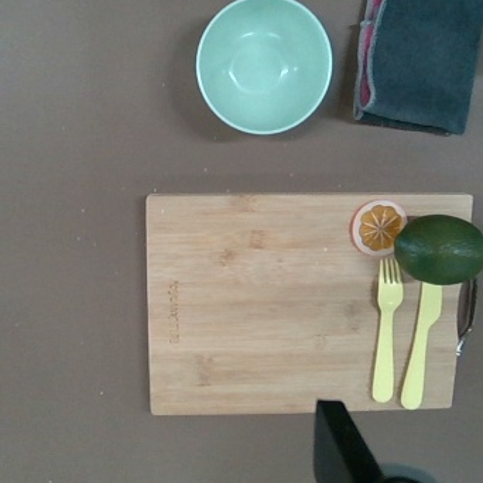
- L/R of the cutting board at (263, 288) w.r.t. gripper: Right.
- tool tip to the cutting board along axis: 39 centimetres.
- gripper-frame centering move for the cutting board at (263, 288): Right: 8 centimetres; down: 6 centimetres.
